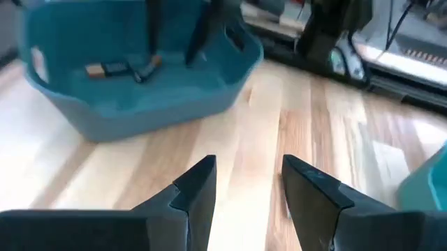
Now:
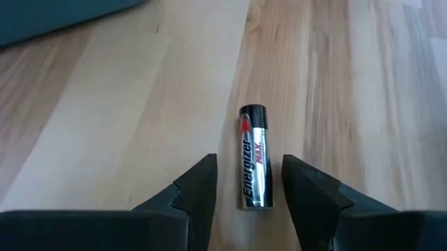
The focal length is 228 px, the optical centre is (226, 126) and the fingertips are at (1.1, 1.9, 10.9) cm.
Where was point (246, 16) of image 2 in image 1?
[279, 121]
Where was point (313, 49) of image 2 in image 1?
[313, 141]
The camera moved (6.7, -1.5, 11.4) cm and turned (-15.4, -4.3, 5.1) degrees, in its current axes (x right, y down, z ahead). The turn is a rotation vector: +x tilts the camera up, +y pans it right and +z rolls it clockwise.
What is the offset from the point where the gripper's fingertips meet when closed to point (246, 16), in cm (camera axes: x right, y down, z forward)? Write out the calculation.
In image 1: (279, 121)
Lens distortion: small
With the camera's turn undone = (279, 121) rotated by (15.4, 4.3, -5.1) degrees = (297, 51)
Parallax in x = 297 - 246 = 51 px
Pixels from centre = 297 - 226 = 71 px
Depth = (focal length * move right - pixels from centre * move ahead) / parallax = (228 * 6.7 - 71 * 11.4) / 51 = (1527.6 - 809.4) / 51 = 718.2 / 51 = 14.1 cm
Right of the camera = (x - centre x) * depth / focal length = (246 - 226) * 14.1 / 228 = 1.2 cm
Down from the camera = (y - centre y) * depth / focal length = (16 - 126) * 14.1 / 228 = -6.8 cm
From the fingertips = (right, down, depth) - fingertips = (1.2, -6.8, 14.1) - (1.1, 1.9, 10.9) = (0.1, -8.7, 3.2) cm
Between the fingers? no
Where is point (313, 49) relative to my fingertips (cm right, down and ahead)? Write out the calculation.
In image 1: (313, 141)
Lens distortion: small
With the camera's turn undone = (313, 141) rotated by (15.4, 4.3, -5.1) degrees = (334, 69)
Parallax in x = 334 - 313 = 21 px
Pixels from centre = 334 - 226 = 108 px
Depth = (focal length * move right - pixels from centre * move ahead) / parallax = (228 * 6.7 - 108 * 11.4) / 21 = (1527.6 - 1231.2) / 21 = 296.4 / 21 = 14.1 cm
Right of the camera = (x - centre x) * depth / focal length = (313 - 226) * 14.1 / 228 = 5.4 cm
Down from the camera = (y - centre y) * depth / focal length = (49 - 126) * 14.1 / 228 = -4.8 cm
From the fingertips = (right, down, depth) - fingertips = (5.4, -4.8, 14.1) - (1.1, 1.9, 10.9) = (4.3, -6.7, 3.2) cm
Between the fingers? no
